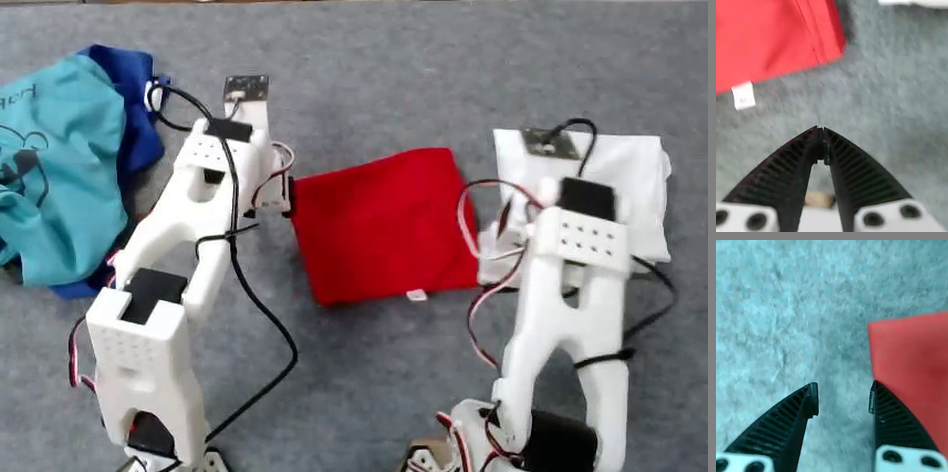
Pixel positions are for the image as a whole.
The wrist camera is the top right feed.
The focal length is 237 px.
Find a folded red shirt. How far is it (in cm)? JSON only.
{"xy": [741, 28], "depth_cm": 16.8}
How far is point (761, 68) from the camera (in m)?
0.181
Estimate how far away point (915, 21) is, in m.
0.159
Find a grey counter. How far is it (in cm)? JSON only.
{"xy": [924, 101], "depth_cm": 18.3}
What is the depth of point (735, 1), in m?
0.161
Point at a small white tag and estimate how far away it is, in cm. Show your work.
Pixel: (743, 95)
Endpoints: (741, 84), (746, 108)
Apparent size = sqrt((746 - 741)**2 + (108 - 84)**2) = 25 px
Actual size ~ 2.1 cm
Distance = focal length * actual size / apparent size = 237 * 2.1 / 25 = 19.9 cm
